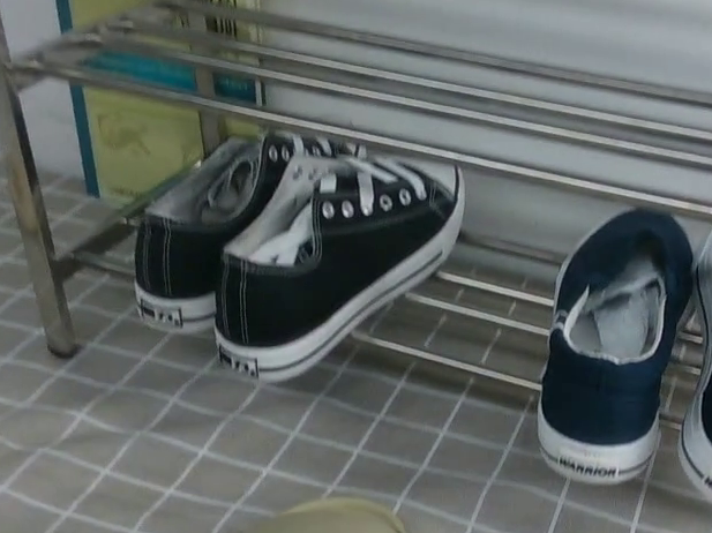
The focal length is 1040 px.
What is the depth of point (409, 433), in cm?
73.0
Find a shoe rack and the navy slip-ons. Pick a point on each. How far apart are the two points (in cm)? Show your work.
Shoe rack: pixel (516, 165), depth ≈ 61.4 cm
Navy slip-ons: pixel (601, 385), depth ≈ 55.9 cm
Gap in the image plane ≈ 13.1 cm
Depth gap = 61.4 − 55.9 = 5.5 cm
Straight-line distance = √(gap in the image plane² + depth gap²) = √(13.1² + 5.5²) = 14.2 cm
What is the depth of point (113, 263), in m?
0.807
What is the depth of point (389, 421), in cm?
74.0
